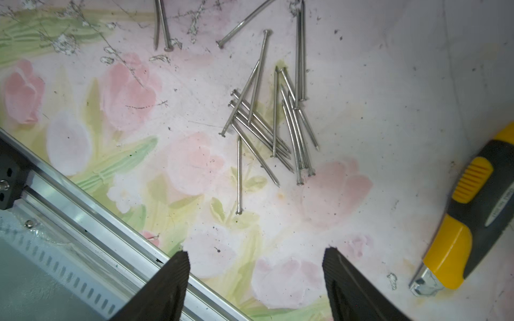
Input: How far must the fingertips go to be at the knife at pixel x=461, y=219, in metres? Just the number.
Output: 0.172
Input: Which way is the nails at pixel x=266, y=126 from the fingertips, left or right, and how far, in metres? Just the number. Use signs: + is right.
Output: 0.010
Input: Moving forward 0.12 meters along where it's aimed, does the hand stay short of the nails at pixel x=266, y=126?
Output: no
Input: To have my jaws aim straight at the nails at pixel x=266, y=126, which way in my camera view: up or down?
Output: up
